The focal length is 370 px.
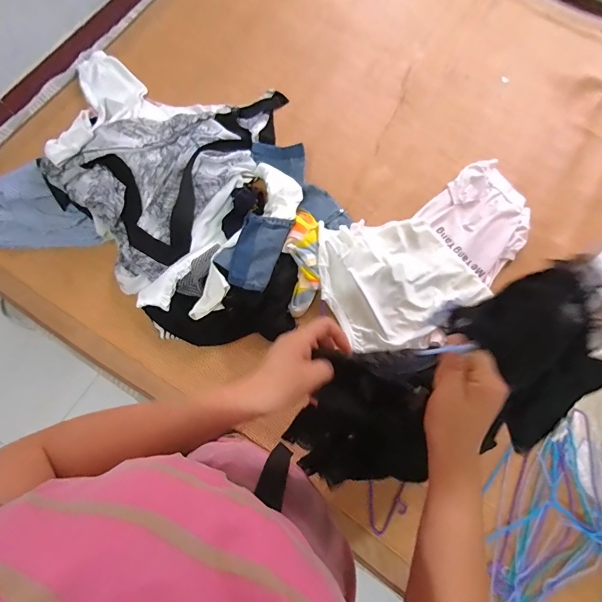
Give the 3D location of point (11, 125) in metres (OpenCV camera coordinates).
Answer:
(-0.827, -0.501, 1.060)

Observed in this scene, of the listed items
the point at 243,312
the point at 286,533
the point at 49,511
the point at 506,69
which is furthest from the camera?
the point at 506,69

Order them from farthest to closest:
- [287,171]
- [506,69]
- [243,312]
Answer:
1. [506,69]
2. [287,171]
3. [243,312]

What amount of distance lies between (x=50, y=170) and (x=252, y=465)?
0.90 m

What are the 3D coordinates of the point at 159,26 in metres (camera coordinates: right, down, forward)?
(-0.445, -0.863, 1.168)

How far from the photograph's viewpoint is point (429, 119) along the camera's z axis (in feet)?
3.62

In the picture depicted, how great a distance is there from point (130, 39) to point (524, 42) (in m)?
1.22

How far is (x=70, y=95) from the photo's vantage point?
1.11 m

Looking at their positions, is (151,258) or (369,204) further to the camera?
(369,204)

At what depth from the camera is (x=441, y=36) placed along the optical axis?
1.17 meters

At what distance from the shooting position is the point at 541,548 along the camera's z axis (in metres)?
0.77

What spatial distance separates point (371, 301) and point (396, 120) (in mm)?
576

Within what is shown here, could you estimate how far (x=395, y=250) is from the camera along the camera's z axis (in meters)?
0.97

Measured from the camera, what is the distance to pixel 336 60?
3.851 feet

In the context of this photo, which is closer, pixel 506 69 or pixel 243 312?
pixel 243 312

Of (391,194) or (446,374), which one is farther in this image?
(391,194)

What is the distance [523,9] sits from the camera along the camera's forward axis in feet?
3.90

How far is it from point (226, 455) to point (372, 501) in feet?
1.69

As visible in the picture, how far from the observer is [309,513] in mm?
436

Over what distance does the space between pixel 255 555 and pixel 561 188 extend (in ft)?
3.98

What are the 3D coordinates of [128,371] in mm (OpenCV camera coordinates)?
(-408, 168, 880)

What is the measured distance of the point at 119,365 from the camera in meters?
0.88

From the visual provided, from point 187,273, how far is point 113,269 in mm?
189
